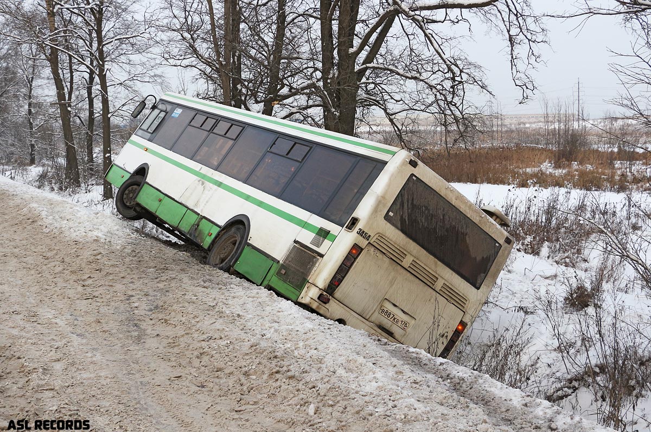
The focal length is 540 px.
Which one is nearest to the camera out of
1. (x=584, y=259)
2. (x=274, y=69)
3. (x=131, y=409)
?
(x=131, y=409)

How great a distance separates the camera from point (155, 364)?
4.59m

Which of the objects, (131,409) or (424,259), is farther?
(424,259)

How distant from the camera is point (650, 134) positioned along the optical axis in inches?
274

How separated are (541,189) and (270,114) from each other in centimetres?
890

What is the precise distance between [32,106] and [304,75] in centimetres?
3156

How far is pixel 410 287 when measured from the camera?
266 inches

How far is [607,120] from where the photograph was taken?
6.94 metres

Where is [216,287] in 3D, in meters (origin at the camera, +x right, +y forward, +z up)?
(-1.36, 6.68, -0.89)

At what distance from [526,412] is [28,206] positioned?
10.1 meters

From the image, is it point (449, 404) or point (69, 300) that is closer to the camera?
point (449, 404)

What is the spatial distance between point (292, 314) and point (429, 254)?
6.79ft

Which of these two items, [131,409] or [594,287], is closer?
[131,409]

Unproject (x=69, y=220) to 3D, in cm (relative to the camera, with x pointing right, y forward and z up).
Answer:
(-450, 943, -9)

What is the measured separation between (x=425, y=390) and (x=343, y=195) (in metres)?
3.21

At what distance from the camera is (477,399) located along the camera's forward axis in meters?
4.43

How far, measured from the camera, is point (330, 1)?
15.8 m

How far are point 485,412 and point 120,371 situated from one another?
2922 millimetres

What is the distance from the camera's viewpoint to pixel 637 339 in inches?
333

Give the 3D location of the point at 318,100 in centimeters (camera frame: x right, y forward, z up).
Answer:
(-21, 1541, 334)

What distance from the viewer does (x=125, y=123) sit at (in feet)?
97.5

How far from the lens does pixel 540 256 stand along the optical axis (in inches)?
504

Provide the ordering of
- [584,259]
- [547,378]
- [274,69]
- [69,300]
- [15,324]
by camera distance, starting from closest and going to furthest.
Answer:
1. [15,324]
2. [69,300]
3. [547,378]
4. [584,259]
5. [274,69]
